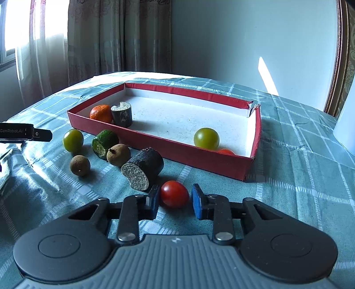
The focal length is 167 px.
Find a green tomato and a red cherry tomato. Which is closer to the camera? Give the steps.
Green tomato: pixel (206, 138), depth ≈ 20.5 cm
Red cherry tomato: pixel (174, 193), depth ≈ 14.6 cm
Compare the depths: 14.6 < 20.5
Answer: red cherry tomato
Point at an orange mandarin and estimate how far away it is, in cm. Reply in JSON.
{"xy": [101, 113], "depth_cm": 25.4}
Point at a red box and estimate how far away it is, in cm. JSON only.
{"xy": [168, 151], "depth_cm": 19.9}
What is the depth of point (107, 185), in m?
0.174
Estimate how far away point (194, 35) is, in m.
1.036
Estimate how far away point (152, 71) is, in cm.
121.1
